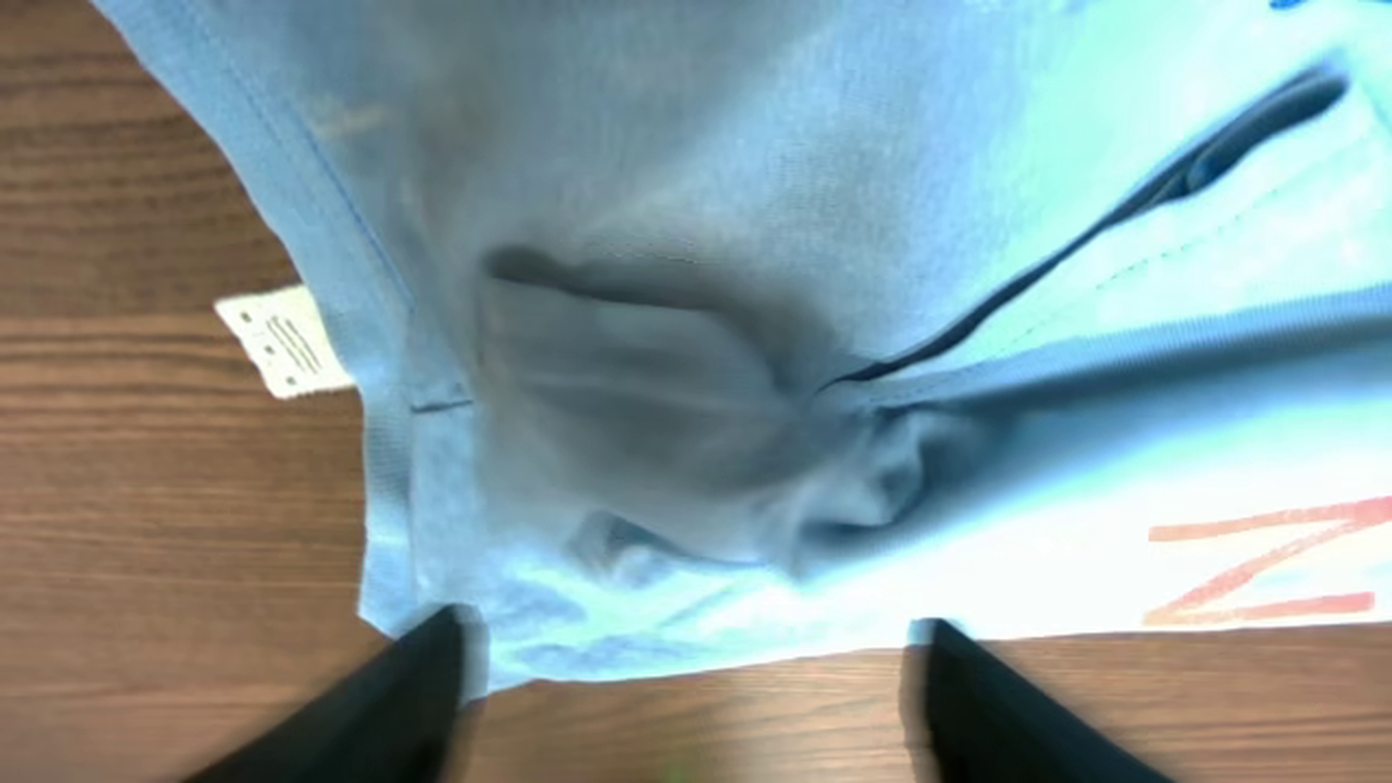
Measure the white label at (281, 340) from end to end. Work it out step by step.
Real size ≈ 2.6 cm
Edges: (259, 294), (308, 394)
Size in pixels = √((308 − 259)² + (394 − 294)²) = 111 px
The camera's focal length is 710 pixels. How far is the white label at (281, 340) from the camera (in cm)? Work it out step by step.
Depth = focal length × real size ÷ size in pixels = 710 × 2.6 ÷ 111 = 16.6 cm
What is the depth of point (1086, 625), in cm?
20.0
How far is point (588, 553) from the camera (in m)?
0.164
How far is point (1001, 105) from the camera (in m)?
0.113
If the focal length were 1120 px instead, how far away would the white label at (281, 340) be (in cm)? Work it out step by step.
Depth = focal length × real size ÷ size in pixels = 1120 × 2.6 ÷ 111 = 26.2 cm
